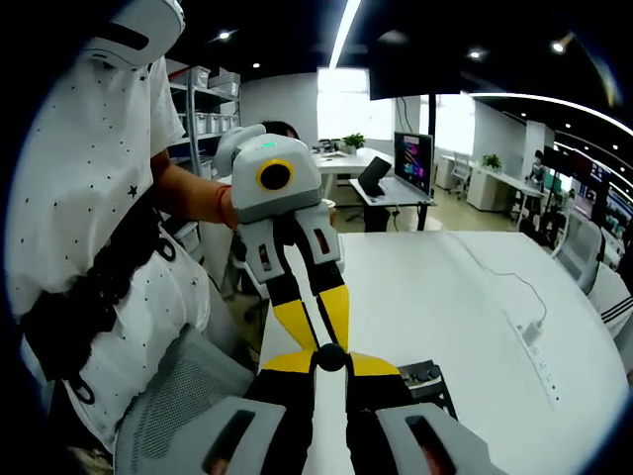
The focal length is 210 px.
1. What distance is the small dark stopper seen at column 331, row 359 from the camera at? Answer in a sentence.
As far as I can tell, the small dark stopper seen at column 331, row 359 is 11.6 cm from the camera.
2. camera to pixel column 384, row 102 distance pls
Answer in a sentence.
From where the picture was taken, pixel column 384, row 102 is about 339.3 cm away.
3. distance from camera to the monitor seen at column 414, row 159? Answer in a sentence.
The depth of the monitor seen at column 414, row 159 is 72.0 cm.
